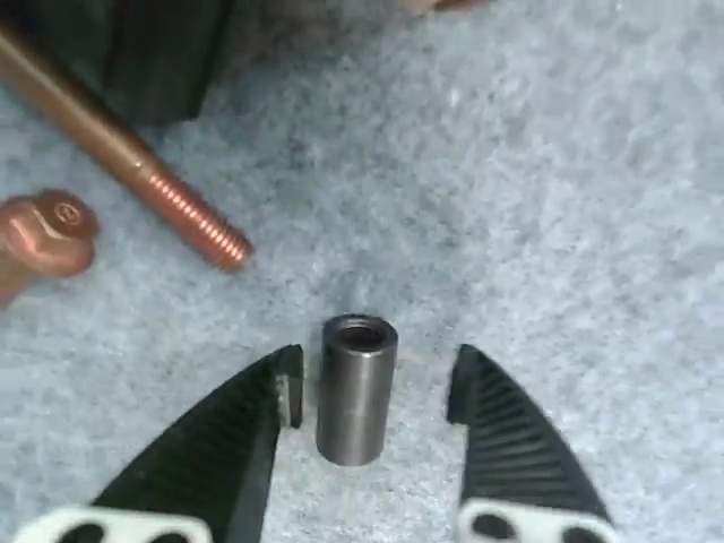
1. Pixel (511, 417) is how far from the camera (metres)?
0.100
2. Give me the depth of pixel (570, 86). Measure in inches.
4.0
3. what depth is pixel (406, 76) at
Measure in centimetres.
10.2
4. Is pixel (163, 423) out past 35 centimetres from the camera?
no
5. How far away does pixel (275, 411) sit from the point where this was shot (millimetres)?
111
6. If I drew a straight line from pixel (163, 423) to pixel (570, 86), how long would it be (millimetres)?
130
